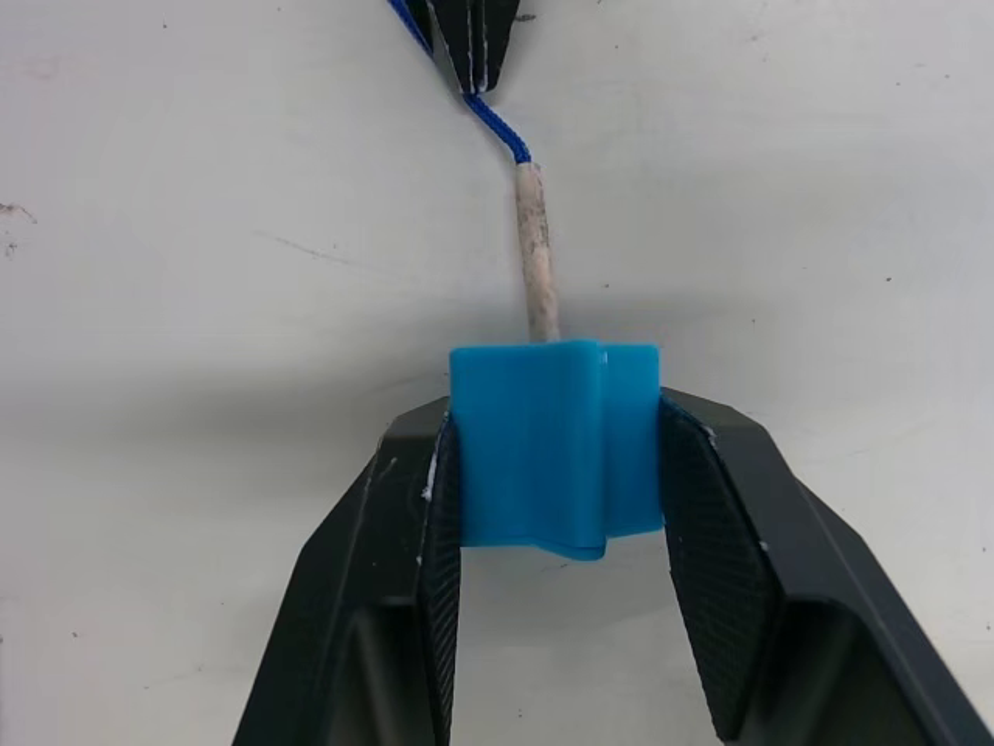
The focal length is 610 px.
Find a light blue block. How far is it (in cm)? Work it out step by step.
Location: (552, 445)
Opposite edges: (553, 342), (557, 554)
Size in pixels = √((557 - 553)² + (554 - 342)²) = 212 px
True size ≈ 3.0 cm
Depth = focal length × true size / size in pixels = 610 × 3.0 / 212 = 8.6 cm
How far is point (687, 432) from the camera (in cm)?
7.8
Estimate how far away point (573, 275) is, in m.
0.110
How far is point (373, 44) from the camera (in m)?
0.115
